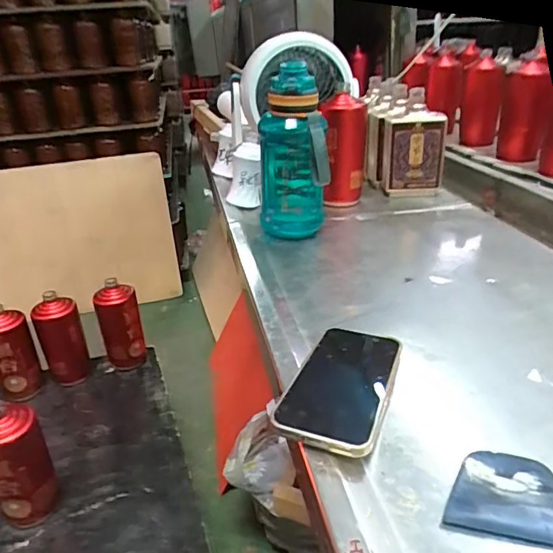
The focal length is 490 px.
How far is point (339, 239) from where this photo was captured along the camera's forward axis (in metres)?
0.740

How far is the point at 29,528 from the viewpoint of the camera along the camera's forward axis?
0.686m

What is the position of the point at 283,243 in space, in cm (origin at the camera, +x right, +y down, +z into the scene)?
(1.0, -4.7, 70.3)

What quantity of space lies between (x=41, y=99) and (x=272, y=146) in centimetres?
99.0

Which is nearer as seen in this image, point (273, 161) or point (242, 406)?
point (273, 161)

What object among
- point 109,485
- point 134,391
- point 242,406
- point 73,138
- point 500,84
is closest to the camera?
point 109,485

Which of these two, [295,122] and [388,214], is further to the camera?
[388,214]

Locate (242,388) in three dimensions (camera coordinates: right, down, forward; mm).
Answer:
(-90, 300, 1301)

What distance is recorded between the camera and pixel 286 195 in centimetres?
73.2

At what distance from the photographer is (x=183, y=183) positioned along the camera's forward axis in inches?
101.30

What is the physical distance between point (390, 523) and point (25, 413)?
54.6 cm

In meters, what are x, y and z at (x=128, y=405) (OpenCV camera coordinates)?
(-0.276, 0.241, 0.908)

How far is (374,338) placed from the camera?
462 millimetres

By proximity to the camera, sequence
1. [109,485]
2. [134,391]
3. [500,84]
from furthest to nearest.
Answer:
1. [500,84]
2. [134,391]
3. [109,485]

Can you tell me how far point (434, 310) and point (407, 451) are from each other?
0.703 ft

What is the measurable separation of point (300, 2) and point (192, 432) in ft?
4.572

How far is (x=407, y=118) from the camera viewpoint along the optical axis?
837 millimetres

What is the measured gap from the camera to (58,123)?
1462 millimetres

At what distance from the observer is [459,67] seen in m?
1.169

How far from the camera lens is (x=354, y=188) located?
0.824 meters

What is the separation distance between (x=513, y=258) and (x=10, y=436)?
2.279 feet

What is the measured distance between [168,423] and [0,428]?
0.292 metres
